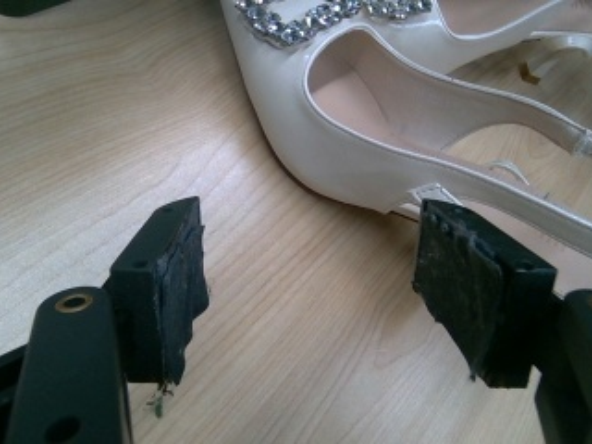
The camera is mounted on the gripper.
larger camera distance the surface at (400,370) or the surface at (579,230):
surface at (400,370)
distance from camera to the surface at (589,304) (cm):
7
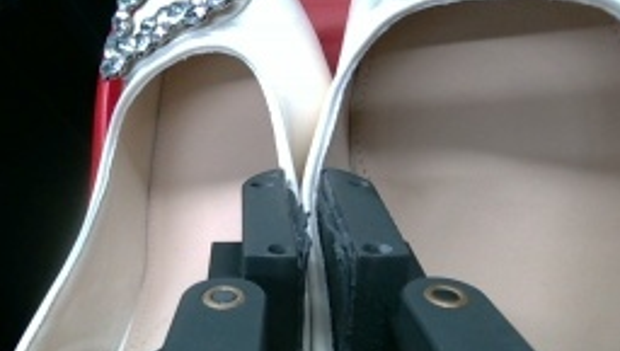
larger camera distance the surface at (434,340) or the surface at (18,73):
surface at (18,73)
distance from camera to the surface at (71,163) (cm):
116
